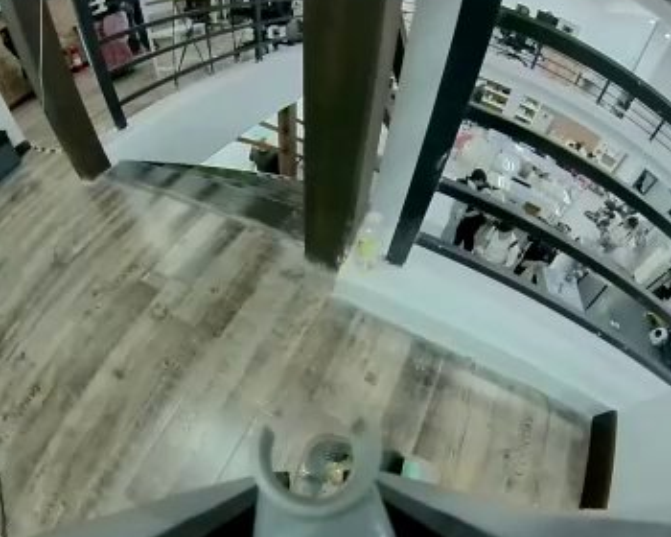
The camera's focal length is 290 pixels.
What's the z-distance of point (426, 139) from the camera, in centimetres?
62.0 centimetres
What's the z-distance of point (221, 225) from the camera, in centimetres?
111.4 centimetres
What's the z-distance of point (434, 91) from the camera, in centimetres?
68.0 centimetres
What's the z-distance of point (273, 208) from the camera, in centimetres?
119.8 centimetres
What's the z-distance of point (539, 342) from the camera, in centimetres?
79.7 centimetres
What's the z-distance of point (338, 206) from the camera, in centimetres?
80.4 centimetres
